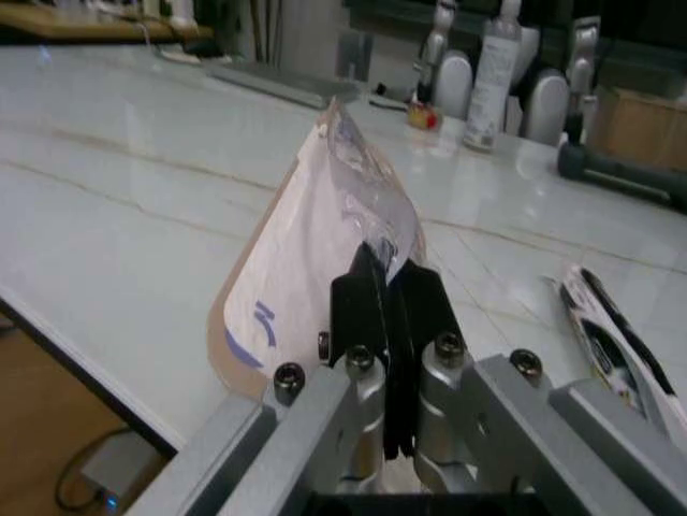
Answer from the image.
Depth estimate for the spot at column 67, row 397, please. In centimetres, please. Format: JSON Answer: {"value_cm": 102.4}
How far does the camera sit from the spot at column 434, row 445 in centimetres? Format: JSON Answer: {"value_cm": 9.4}
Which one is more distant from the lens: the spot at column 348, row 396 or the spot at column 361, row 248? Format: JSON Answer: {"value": "spot at column 361, row 248"}
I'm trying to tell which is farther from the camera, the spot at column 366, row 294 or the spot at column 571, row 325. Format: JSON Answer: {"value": "spot at column 571, row 325"}
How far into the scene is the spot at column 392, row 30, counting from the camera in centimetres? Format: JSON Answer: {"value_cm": 220.3}
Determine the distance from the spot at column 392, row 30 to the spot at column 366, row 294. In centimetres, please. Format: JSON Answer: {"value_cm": 237.7}
